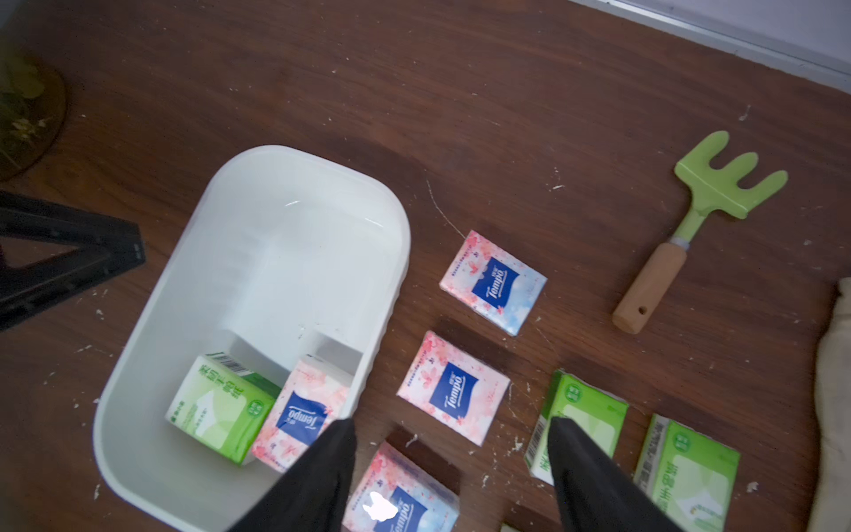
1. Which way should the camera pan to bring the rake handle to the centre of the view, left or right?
Right
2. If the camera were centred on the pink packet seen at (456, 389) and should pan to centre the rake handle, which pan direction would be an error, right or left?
Left
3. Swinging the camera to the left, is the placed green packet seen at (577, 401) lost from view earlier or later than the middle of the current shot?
Earlier
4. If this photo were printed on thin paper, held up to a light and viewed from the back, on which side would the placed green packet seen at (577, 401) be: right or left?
Left
